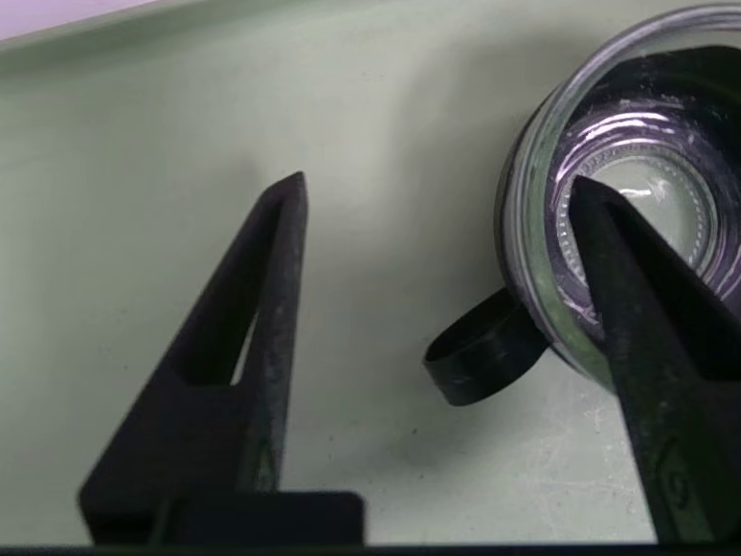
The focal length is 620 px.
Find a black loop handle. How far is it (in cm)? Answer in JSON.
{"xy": [478, 356], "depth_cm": 12.3}
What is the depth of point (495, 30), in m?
0.161
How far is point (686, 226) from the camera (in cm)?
15.5
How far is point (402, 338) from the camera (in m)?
0.154
